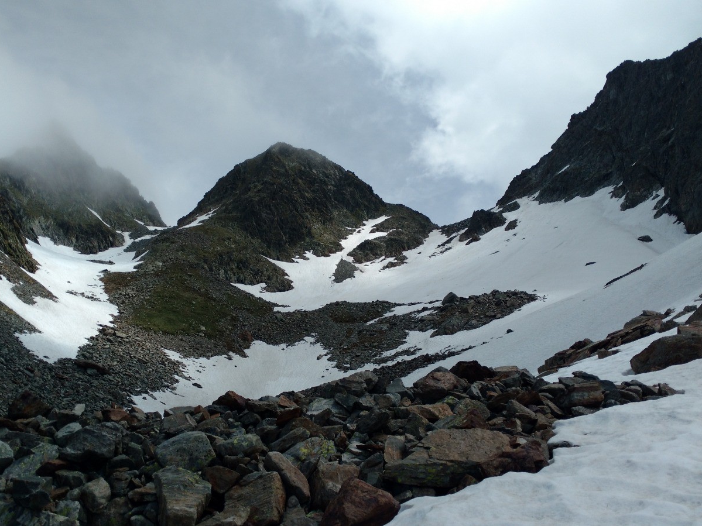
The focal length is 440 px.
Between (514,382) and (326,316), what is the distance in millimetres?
59972

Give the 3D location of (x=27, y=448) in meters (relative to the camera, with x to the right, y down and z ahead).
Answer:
(-7.93, 4.54, 10.03)

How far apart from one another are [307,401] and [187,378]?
3201 cm

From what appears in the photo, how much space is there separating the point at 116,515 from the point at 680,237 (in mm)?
89547

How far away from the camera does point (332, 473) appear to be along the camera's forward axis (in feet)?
30.1

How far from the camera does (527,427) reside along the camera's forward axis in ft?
36.2

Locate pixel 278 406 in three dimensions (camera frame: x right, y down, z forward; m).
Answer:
(-2.34, 4.59, 13.77)

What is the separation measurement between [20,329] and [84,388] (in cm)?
962

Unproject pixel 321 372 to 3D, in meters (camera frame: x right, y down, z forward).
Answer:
(-3.53, 12.45, 49.09)

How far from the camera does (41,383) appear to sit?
28015 mm

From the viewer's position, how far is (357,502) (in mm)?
7913

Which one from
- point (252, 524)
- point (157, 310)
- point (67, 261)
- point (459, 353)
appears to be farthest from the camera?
point (67, 261)

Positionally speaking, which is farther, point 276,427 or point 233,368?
point 233,368

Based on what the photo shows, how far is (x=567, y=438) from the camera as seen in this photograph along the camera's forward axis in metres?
9.99

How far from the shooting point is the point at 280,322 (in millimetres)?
72364

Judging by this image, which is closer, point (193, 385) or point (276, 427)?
point (276, 427)

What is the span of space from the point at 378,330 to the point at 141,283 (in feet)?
131

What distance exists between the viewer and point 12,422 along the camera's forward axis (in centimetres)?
1140

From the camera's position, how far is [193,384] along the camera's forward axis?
139ft

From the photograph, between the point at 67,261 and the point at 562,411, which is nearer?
the point at 562,411

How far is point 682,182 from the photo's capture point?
82430 mm

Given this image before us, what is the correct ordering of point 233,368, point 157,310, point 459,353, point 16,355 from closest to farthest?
point 16,355 → point 459,353 → point 233,368 → point 157,310

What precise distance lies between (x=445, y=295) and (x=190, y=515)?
226ft
